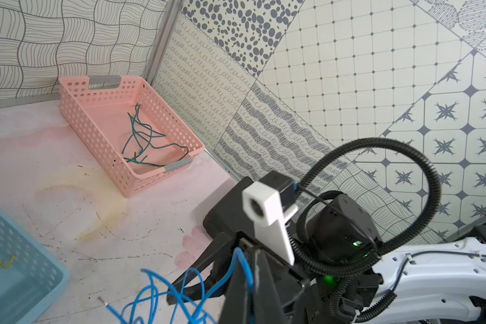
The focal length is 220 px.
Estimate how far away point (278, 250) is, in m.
0.230
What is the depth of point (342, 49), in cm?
54.8
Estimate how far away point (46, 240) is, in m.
0.351
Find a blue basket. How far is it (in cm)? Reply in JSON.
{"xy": [15, 292], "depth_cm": 29.5}
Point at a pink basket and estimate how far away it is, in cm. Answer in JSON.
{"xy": [98, 100], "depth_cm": 57.8}
